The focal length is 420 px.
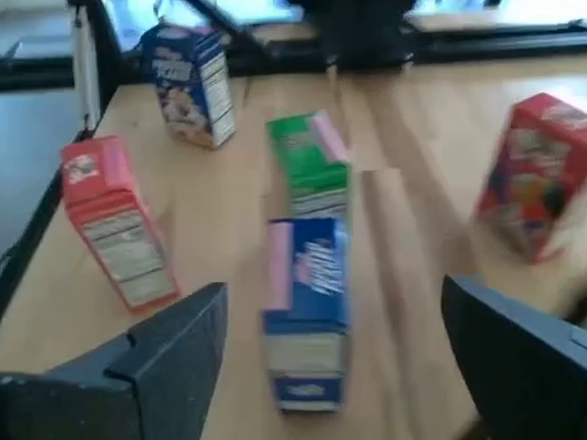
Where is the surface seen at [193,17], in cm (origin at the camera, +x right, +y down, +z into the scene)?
(-13.7, -27.7, 56.8)

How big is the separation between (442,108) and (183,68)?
12.32 inches

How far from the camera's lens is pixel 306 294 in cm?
20.0

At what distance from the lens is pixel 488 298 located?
8.7 cm

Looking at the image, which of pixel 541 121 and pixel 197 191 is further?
pixel 197 191

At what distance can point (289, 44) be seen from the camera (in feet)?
2.04

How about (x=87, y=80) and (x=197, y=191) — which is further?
(x=87, y=80)

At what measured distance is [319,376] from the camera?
222 millimetres

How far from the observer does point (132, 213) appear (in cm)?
27.2

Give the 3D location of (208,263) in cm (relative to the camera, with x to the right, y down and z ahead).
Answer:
(-7.5, 3.9, 37.1)

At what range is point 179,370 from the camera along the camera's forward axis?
0.244ft

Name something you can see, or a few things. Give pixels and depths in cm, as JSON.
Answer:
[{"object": "blue box", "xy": [310, 304], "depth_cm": 19.6}]

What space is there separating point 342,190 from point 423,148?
0.757 ft

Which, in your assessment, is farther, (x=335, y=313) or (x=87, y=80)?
(x=87, y=80)

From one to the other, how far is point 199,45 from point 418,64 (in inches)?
13.25

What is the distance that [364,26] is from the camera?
1.818 feet

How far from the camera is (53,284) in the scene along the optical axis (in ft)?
1.20

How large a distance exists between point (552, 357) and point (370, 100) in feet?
1.67
